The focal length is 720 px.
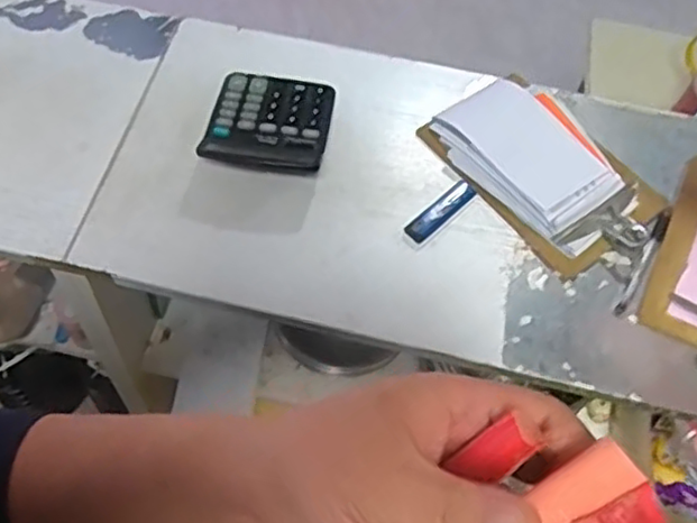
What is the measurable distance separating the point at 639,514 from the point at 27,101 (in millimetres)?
699

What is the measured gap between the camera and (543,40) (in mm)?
2497

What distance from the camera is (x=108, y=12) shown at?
0.807m

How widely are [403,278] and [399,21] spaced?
84.49 inches

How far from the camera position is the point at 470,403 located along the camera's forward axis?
0.918ft

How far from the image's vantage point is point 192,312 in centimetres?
89.8

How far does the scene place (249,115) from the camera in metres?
0.717

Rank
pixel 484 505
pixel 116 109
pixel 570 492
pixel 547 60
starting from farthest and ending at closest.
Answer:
pixel 547 60 → pixel 116 109 → pixel 570 492 → pixel 484 505

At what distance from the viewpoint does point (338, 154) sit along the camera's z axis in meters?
0.716

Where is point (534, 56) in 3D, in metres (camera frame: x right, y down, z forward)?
(0.631, -0.697, 2.490)

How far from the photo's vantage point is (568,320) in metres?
0.656

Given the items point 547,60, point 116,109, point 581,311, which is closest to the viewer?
point 581,311

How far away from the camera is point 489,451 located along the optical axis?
266mm

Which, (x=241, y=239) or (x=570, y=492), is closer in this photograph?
(x=570, y=492)

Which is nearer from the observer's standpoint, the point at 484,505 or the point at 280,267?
the point at 484,505

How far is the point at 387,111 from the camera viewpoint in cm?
75.5

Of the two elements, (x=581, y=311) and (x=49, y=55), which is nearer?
(x=581, y=311)

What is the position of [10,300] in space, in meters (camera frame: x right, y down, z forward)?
(-0.408, 0.047, 0.848)

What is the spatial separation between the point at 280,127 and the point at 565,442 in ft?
1.643

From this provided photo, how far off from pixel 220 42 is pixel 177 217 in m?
0.224

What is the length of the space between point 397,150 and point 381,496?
52.2 centimetres

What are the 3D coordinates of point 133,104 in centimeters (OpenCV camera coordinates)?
(-22.5, -16.4, 74.0)

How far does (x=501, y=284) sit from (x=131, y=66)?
0.452 metres
